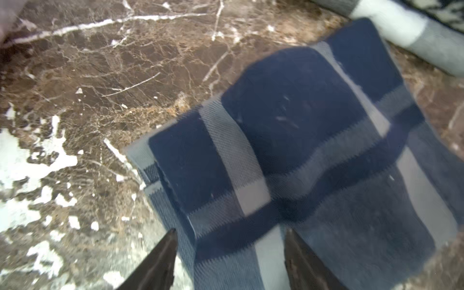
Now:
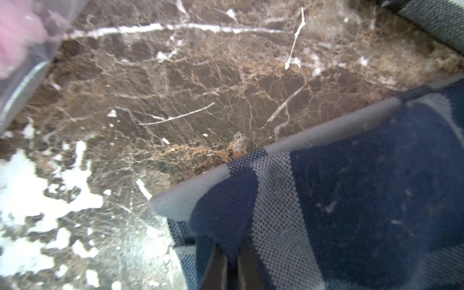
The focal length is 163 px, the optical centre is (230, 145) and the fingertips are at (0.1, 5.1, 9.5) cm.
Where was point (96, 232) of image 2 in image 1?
[74, 185]
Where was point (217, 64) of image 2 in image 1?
[159, 43]
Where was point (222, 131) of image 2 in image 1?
[168, 93]
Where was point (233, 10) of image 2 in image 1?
[168, 3]
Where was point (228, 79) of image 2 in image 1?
[169, 53]
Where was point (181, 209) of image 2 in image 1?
[146, 155]
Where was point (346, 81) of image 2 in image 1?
[260, 43]
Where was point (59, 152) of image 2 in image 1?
[38, 127]
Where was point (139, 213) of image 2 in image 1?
[108, 165]
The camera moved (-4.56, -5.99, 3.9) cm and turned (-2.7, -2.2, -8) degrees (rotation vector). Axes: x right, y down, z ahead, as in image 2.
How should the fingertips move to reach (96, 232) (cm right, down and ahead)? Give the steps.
Same point in image 1: (74, 185)
Lens distortion: small
Without the rotation = (74, 185) rotated by (2.7, 2.2, 8) degrees = (83, 155)
Parallax in y = 155 − 232 = -77 px
Pixels from centre = 155 − 145 = 10 px
Depth = (focal length × move down − pixels from centre × move ahead) ÷ parallax = (163 × (-5.99) − 10 × 3.9) ÷ (-77) = (-976.37 − 39) ÷ (-77) = -1015.37 ÷ (-77) = 13.2 cm
Right of the camera ≈ -10.9 cm
Down from the camera ≈ 6.6 cm
From the fingertips = (right, down, depth) − fingertips = (-10.9, 6.6, 13.2) − (0.1, 5.1, 9.5) = (-11.0, 1.5, 3.7) cm
Is that point where the fingertips would close? no
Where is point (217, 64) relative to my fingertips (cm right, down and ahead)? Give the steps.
Same point in image 1: (159, 43)
Lens distortion: small, but non-square pixels can throw off triangulation
Depth by eye ≈ 14.3 cm
Right of the camera ≈ -1.1 cm
Down from the camera ≈ -6.7 cm
From the fingertips = (right, down, depth) − fingertips = (-1.1, -6.7, 14.3) − (0.1, 5.1, 9.5) = (-1.2, -11.8, 4.8) cm
Is that point where the fingertips would close? no
